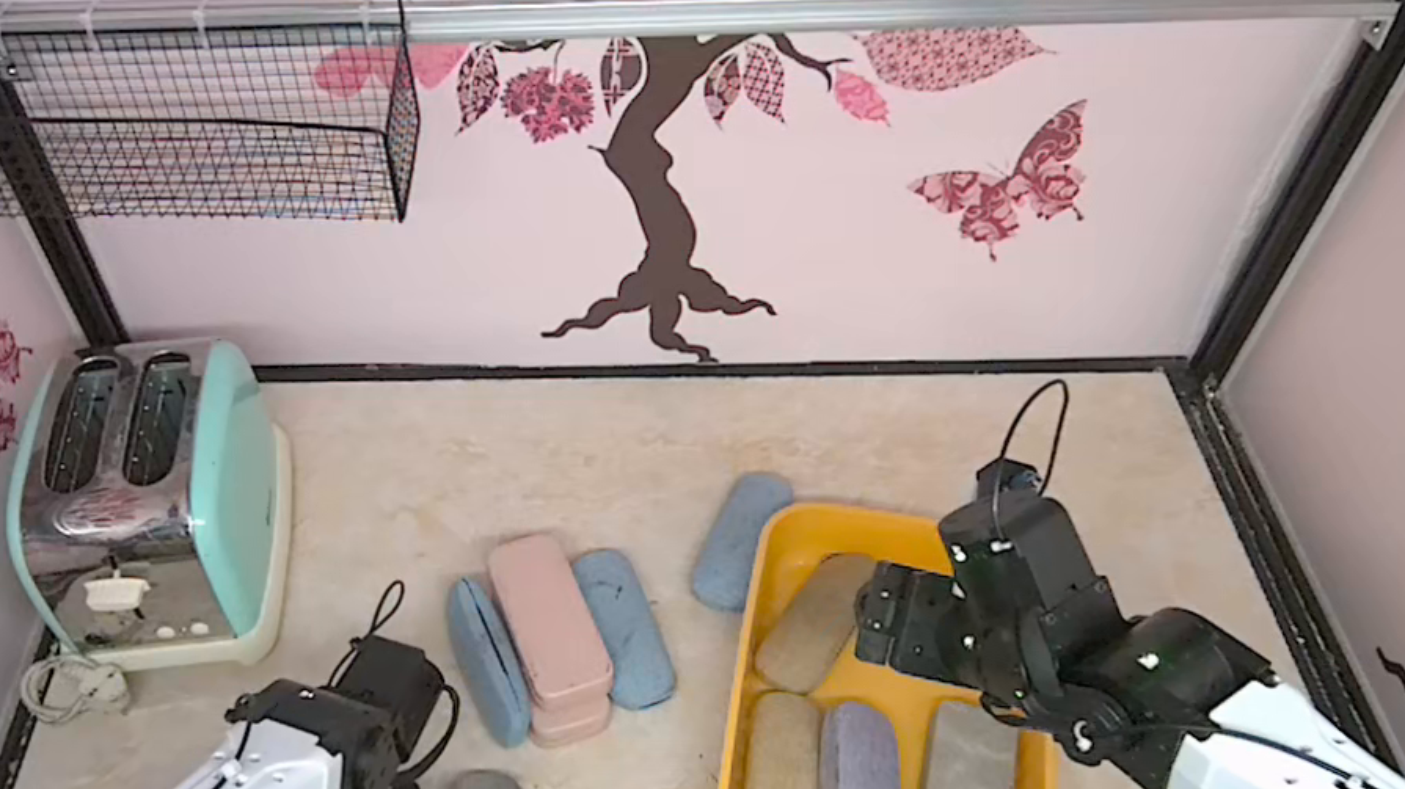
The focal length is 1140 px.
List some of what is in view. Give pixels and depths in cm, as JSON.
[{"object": "mint chrome toaster", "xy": [148, 485], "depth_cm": 89.6}, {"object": "white toaster power cord", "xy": [57, 689], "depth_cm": 99.0}]
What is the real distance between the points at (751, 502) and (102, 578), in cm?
56.9
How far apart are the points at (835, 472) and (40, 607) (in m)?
0.733
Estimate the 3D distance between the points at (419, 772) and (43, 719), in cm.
41.3
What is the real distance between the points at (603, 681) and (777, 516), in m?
0.223
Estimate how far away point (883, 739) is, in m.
0.918
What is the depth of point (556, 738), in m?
0.946
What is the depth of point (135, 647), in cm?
100.3
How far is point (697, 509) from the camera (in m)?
1.119
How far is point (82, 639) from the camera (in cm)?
95.3
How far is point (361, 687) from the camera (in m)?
0.721
